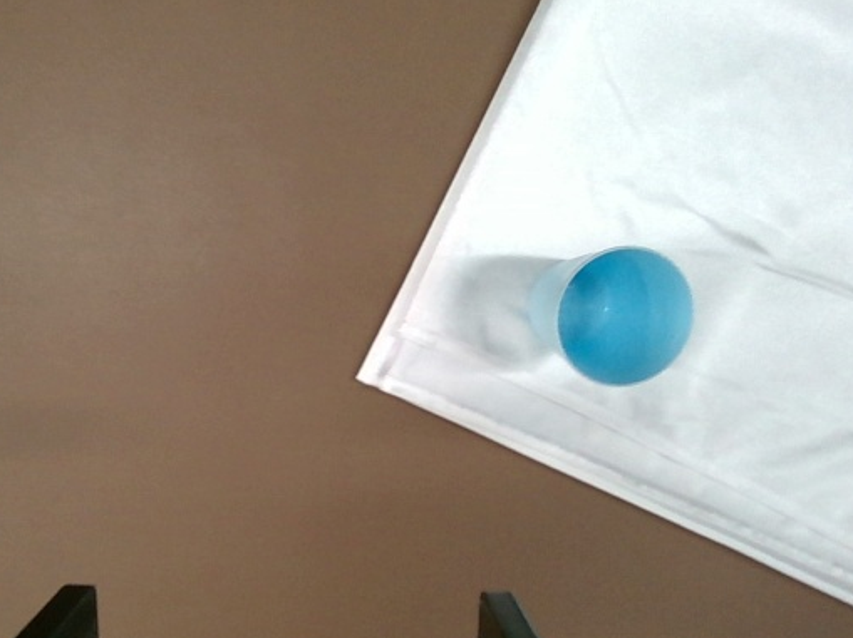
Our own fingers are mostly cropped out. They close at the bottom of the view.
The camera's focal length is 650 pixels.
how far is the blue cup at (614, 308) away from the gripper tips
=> 33.2 centimeters.
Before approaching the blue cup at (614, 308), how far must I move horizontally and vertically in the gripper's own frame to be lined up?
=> Right: 19.1 centimeters, up: 8.3 centimeters.
